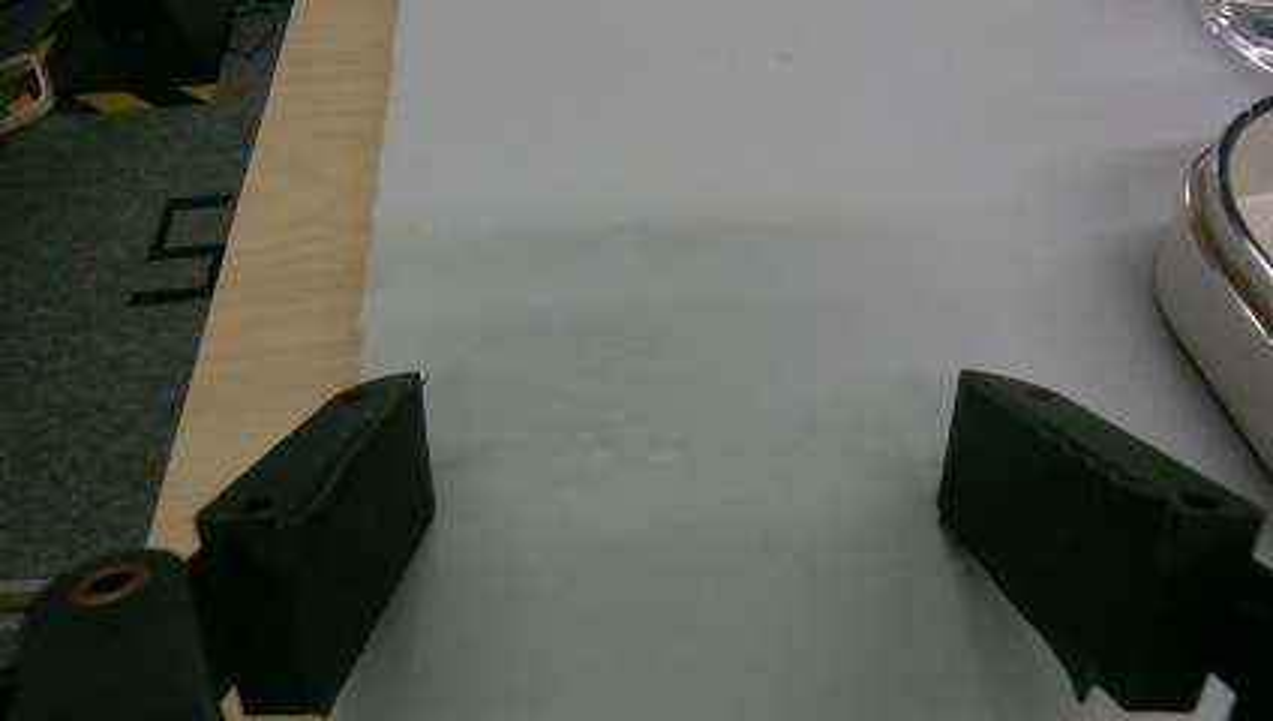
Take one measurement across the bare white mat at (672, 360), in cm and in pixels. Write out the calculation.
Real size ≈ 14.6 cm
Edges: (364, 360), (1184, 360)
Size in the image = 1184 - 364 = 820 px
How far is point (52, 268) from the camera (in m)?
0.935
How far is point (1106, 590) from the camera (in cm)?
6.4
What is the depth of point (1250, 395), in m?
0.101
